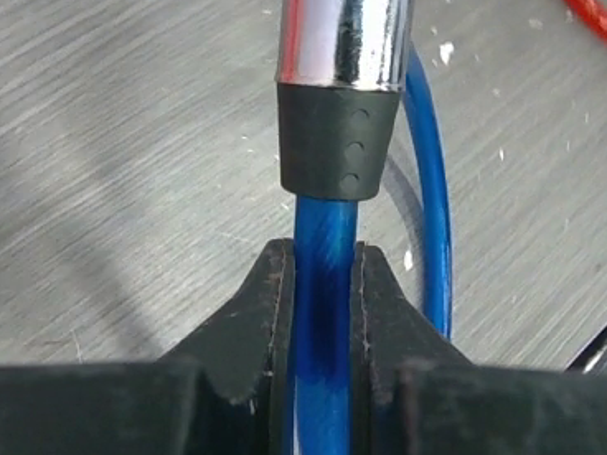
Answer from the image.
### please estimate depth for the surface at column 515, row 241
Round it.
35 cm.

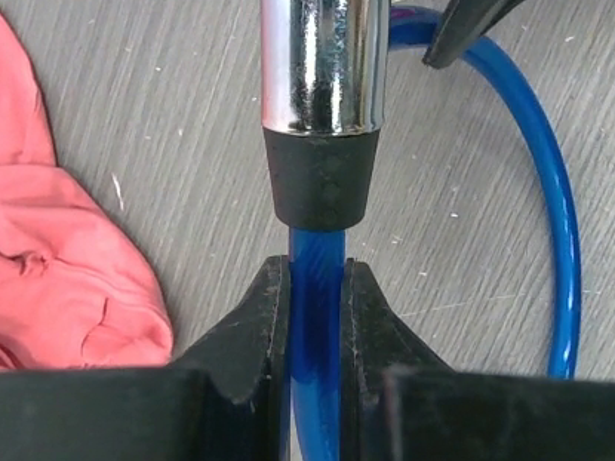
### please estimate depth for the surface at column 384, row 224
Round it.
31 cm.

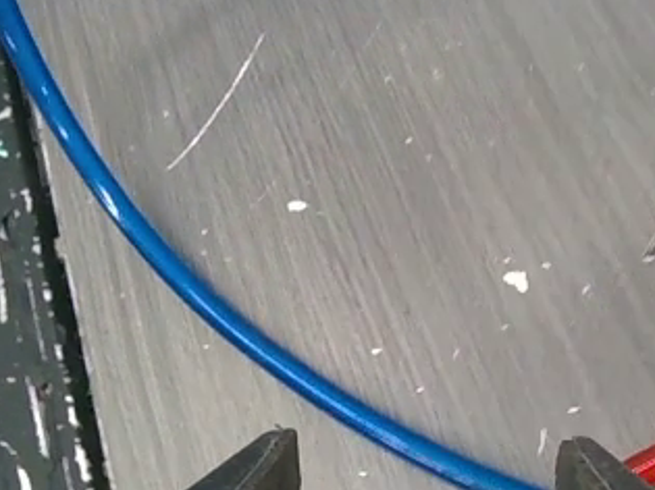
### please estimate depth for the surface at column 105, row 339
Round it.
38 cm.

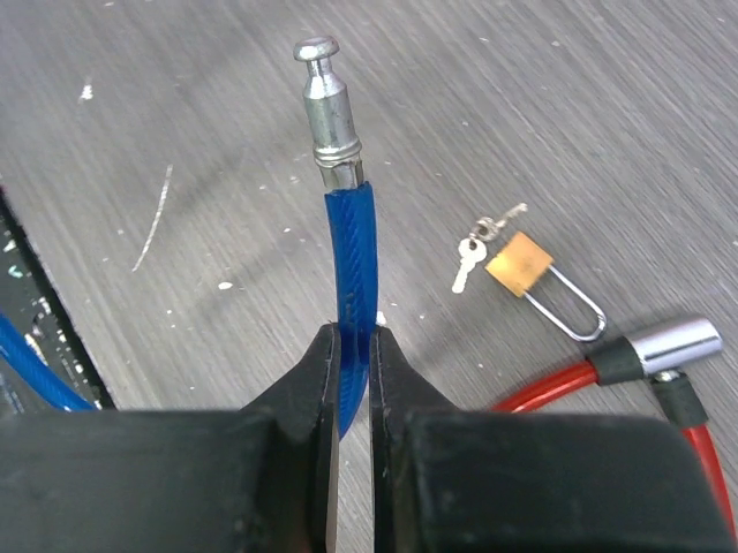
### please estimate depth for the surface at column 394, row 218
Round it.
28 cm.

